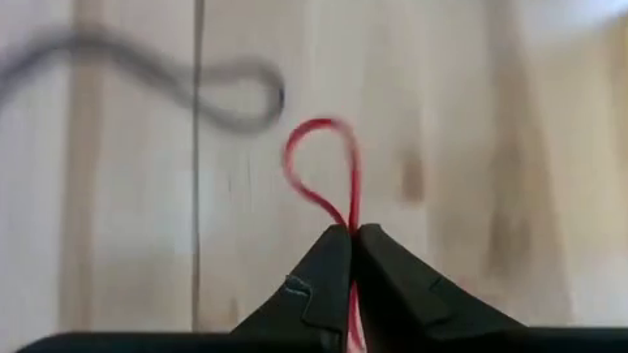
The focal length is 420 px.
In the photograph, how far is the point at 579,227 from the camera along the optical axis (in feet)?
0.565

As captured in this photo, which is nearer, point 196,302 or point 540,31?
point 196,302

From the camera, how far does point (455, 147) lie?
169 mm

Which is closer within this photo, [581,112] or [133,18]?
[133,18]

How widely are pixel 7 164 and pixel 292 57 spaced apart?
0.107 meters

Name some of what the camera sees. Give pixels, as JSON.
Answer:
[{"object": "red band", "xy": [323, 164]}]

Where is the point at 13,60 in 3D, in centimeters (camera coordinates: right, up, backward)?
(-10.6, 4.1, -14.9)

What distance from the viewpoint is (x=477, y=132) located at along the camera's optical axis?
171mm

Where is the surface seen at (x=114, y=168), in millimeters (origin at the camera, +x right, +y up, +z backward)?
(-70, 3, -149)

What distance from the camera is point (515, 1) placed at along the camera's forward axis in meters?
0.181

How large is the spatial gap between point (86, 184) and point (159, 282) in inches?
1.67

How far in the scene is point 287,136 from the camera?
0.523ft

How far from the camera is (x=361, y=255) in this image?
8.9cm

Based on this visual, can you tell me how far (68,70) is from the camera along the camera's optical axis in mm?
151

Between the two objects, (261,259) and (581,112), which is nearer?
(261,259)

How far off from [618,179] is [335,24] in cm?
13.6

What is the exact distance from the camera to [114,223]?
147 mm

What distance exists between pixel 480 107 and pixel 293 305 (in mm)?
138
